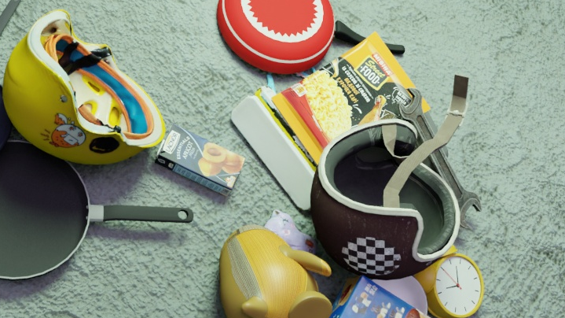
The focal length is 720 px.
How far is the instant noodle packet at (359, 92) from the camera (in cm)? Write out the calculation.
Opposite edges: (291, 136), (400, 64)
True size: about 21.4 cm
Size in the image = sqrt((400 - 291)^2 + (136 - 64)^2) = 131 px
Distance from the camera = focal length * true size / size in the image = 720 * 21.4 / 131 = 117.6 cm
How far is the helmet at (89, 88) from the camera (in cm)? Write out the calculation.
Opposite edges: (34, 23), (139, 152)
True size: about 24.1 cm
Size in the image = sqrt((139 - 34)^2 + (152 - 23)^2) = 166 px
Distance from the camera = focal length * true size / size in the image = 720 * 24.1 / 166 = 104.5 cm
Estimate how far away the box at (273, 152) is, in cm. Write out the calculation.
Opposite edges: (234, 108), (309, 206)
True size: about 20.7 cm
Size in the image = sqrt((309 - 234)^2 + (206 - 108)^2) = 123 px
Distance from the camera = focal length * true size / size in the image = 720 * 20.7 / 123 = 121.2 cm
